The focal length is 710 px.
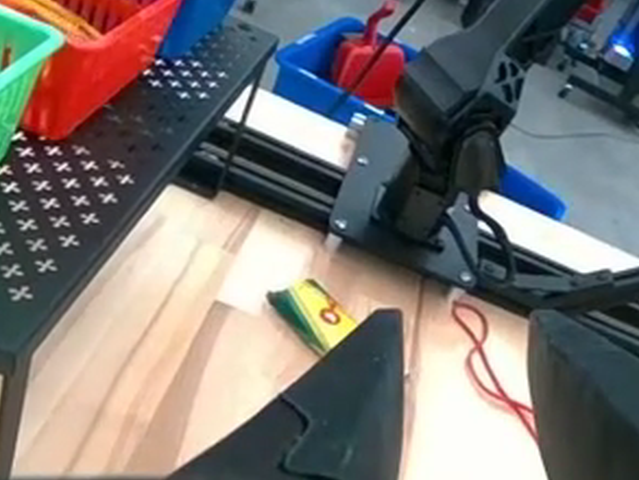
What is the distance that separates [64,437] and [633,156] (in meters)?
3.373

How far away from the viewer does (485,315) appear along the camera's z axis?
0.559m

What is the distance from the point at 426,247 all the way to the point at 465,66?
15.0cm

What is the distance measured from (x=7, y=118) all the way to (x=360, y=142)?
416 mm

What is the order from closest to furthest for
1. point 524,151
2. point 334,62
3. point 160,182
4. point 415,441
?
point 160,182 → point 415,441 → point 334,62 → point 524,151

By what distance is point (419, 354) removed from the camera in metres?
0.498

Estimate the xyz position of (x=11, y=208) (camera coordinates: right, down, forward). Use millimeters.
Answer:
(-113, -12, 278)

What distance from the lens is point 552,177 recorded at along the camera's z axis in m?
2.747

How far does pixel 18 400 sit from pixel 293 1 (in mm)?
2678

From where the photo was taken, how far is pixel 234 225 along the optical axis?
0.539 metres

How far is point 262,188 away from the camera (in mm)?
561

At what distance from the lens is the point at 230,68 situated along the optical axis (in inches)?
16.80

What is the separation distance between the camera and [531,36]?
0.480 metres

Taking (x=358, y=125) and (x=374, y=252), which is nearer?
(x=374, y=252)

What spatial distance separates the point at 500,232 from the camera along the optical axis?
0.567 meters

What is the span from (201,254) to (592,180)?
2.671 metres

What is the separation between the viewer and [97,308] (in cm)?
43.7

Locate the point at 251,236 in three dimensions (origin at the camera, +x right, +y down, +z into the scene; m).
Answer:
(-0.048, -0.003, 0.536)

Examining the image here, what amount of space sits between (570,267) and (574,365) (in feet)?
2.009

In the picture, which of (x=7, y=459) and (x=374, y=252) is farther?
(x=374, y=252)

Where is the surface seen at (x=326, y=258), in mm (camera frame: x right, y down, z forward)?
(7, 14, 545)

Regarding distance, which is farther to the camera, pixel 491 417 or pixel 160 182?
pixel 491 417

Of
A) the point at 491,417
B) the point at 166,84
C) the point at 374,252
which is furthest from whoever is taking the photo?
the point at 374,252
